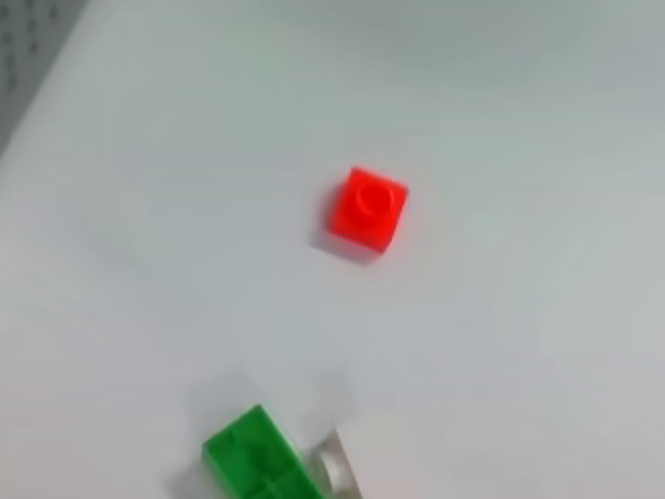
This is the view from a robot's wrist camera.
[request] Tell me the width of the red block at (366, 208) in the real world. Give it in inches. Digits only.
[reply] 0.7
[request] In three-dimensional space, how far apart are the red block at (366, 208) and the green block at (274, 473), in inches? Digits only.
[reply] 2.6
